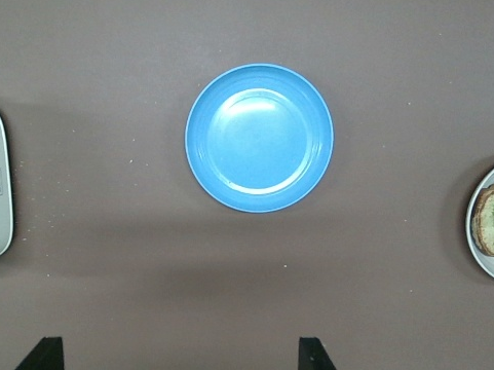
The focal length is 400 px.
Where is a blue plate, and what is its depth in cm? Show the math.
Location: (260, 134)
Edges: (185, 138), (333, 138)
Apparent span = 333 − 185 = 148 px
Physical span ≈ 19.9 cm
Distance from the camera = focal length × physical span ÷ apparent span = 400 × 19.9 ÷ 148 = 53.8 cm
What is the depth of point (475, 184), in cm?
56.0
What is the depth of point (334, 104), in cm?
54.6
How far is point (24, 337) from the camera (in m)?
0.610
